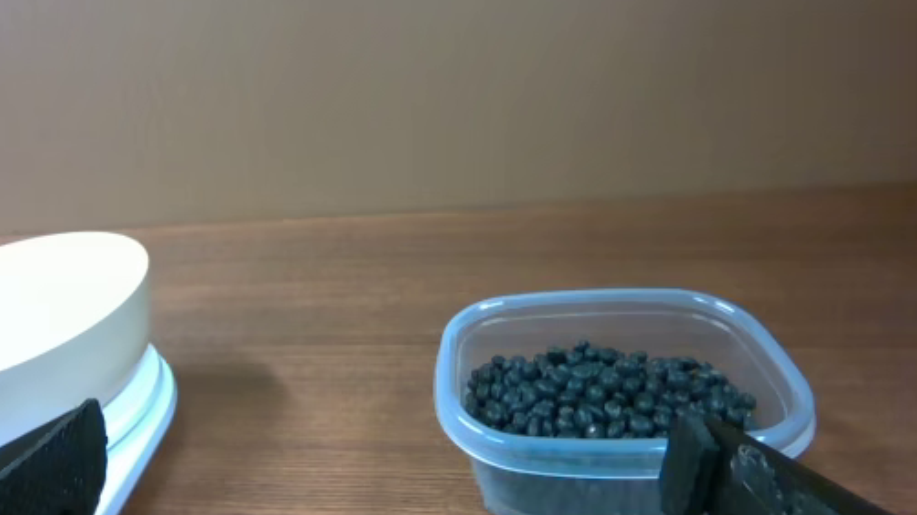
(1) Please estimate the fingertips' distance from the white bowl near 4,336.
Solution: roughly 405 millimetres
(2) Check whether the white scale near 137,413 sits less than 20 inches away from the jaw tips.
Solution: yes
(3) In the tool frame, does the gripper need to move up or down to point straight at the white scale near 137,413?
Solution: down
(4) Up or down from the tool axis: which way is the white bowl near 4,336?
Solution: down
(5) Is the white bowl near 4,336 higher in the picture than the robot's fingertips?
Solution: yes
